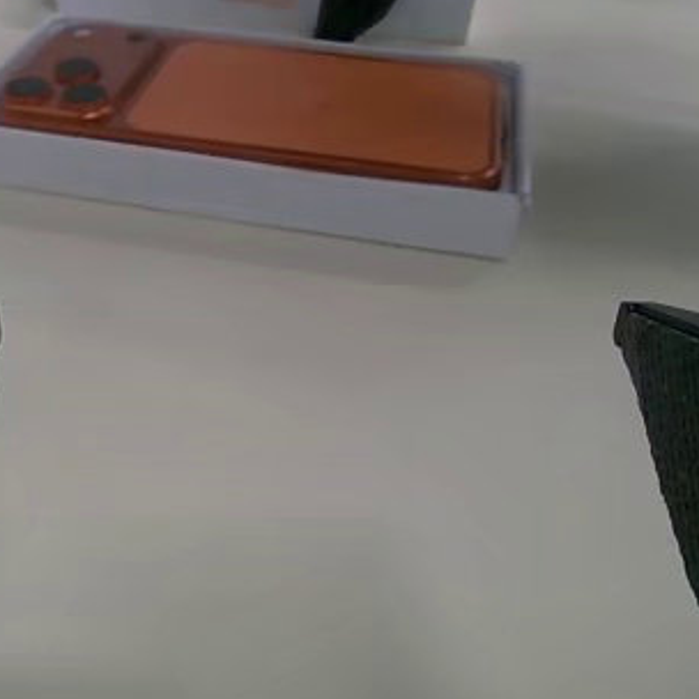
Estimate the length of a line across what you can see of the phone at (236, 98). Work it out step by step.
Actual span ~ 15.6 cm
Edges: (5, 73), (507, 129)
Apparent span = sqrt((507 - 5)**2 + (129 - 73)**2) = 505 px
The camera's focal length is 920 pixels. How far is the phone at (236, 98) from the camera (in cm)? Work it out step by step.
Depth = focal length * actual span / apparent span = 920 * 15.6 / 505 = 28.4 cm
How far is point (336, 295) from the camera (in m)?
0.236
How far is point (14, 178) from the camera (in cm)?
27.3
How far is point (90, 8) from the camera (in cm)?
38.6
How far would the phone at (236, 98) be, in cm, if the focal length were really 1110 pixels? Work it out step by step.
Depth = focal length * actual span / apparent span = 1110 * 15.6 / 505 = 34.3 cm
